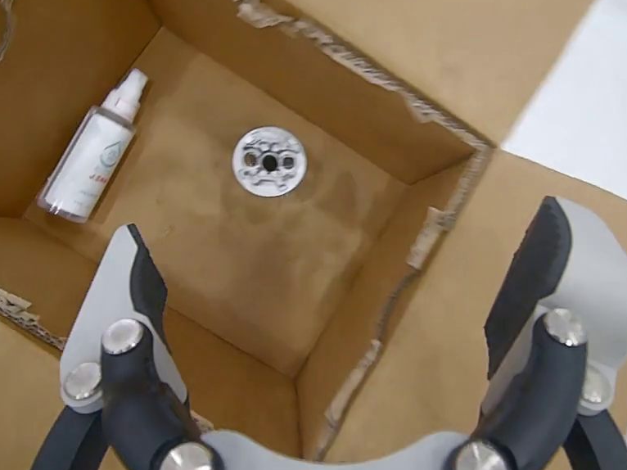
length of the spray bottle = 13.7 cm
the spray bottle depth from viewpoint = 32.0 cm
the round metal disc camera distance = 33.3 cm
